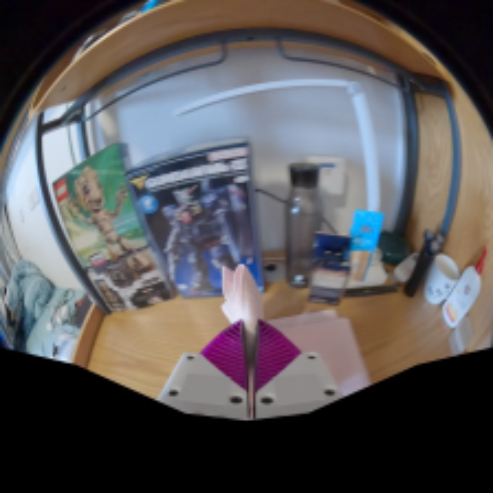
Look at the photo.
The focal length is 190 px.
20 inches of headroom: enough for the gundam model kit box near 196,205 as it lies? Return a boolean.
true

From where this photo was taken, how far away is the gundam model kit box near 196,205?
approx. 11.0 inches

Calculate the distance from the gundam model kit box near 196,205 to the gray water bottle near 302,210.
approx. 6.7 inches

